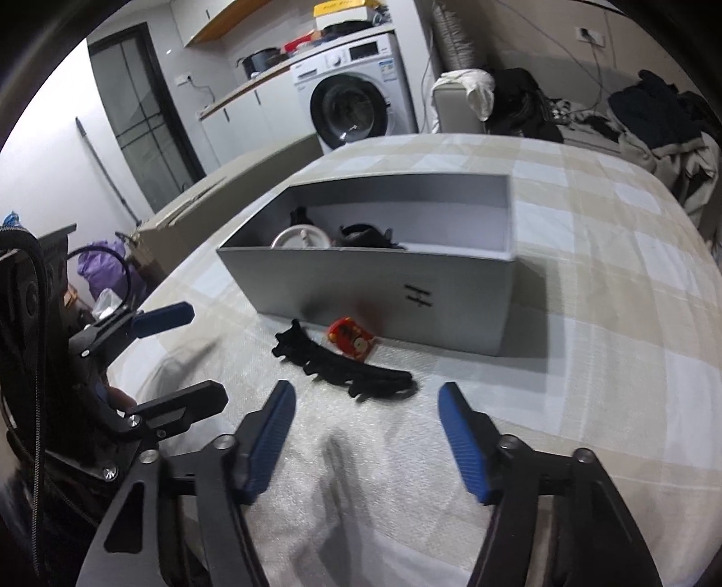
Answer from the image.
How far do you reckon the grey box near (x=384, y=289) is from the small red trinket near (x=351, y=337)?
Approximately 3.6cm.

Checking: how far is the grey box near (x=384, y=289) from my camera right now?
Approximately 13.2cm.

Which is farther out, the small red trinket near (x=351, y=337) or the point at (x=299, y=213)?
The point at (x=299, y=213).

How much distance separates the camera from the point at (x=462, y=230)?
Approximately 19.0cm.

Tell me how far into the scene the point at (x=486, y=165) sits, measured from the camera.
Approximately 31.5cm.

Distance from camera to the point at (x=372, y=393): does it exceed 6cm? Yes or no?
Yes.

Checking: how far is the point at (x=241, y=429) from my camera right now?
Approximately 7.8cm.

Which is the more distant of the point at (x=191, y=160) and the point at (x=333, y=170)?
The point at (x=191, y=160).

